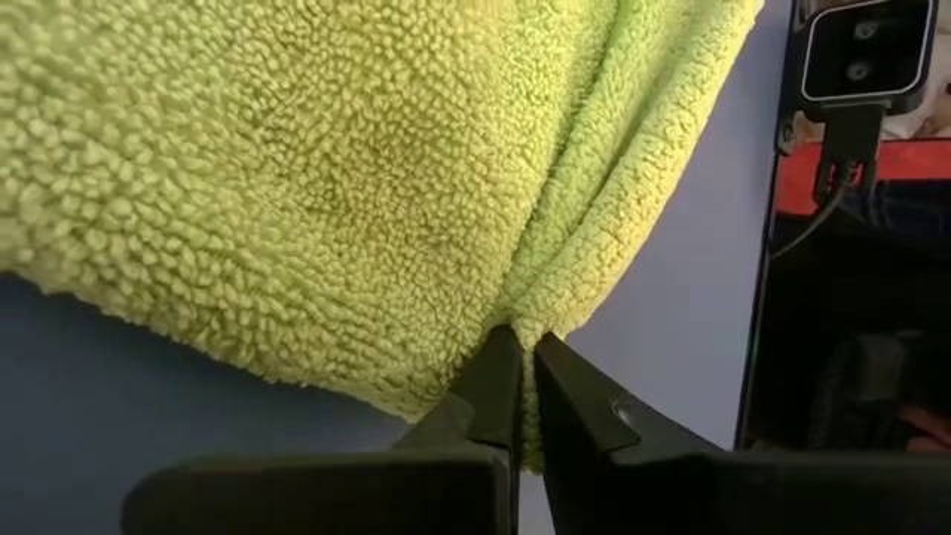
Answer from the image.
<question>How much distance separates the camera from the towel near x=329, y=183, in centimetres?</question>
<answer>8.7 cm</answer>
<question>Does the towel near x=329, y=183 sit on the left-hand side of the gripper in this picture? Yes or no?</question>
<answer>yes</answer>
<question>quick one: wrist camera frame, up or down for the fingers to point at the towel near x=329, y=183</question>
<answer>up</answer>
